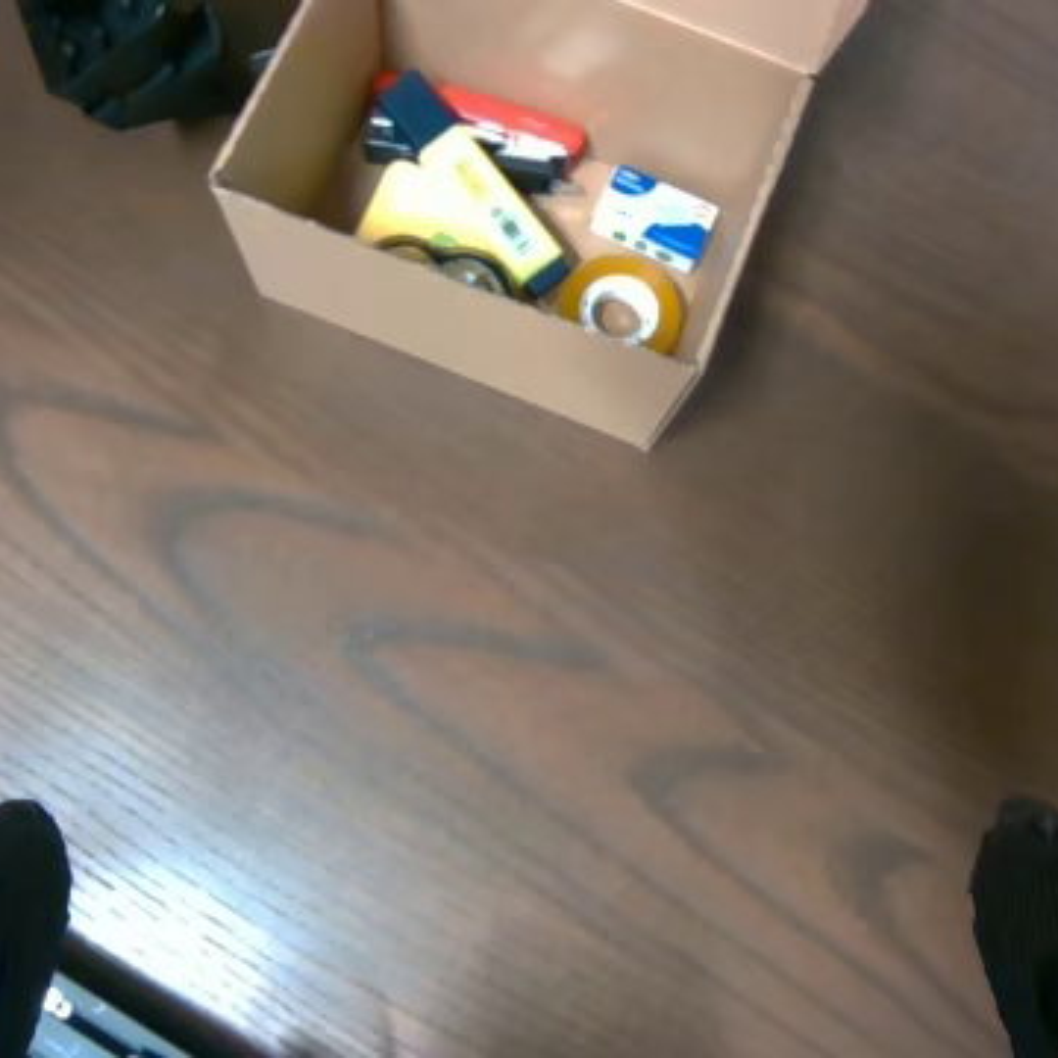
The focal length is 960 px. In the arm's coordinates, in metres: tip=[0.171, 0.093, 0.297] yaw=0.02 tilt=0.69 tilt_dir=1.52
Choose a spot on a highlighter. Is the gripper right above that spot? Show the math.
Highlighter: pixel (451, 160)
Where the gripper would land: (460, 797)
Gap right in the image ≈ -0.011 m
Gap up in the image ≈ 0.269 m
Image right, in the arm's axes = (cos(yaw), sin(yaw)) = (cos(0.02), sin(0.02)) = (1.000, 0.020)
Image up, in the arm's axes = (-sin(yaw), cos(yaw)) = (-0.020, 1.000)
Move = gap right × image right + gap up × image up = -0.011 × (1.000, 0.020) + 0.269 × (-0.020, 1.000) = (-0.016, 0.269) m
Goal = tip + move = (0.171, 0.093) + (-0.016, 0.269) = (0.155, 0.362) m
Length of the move = √((-0.016)² + 0.269²) = 0.269 m
Lined up (within 0.02 m)? 0.269 ≥ 0.02, so no
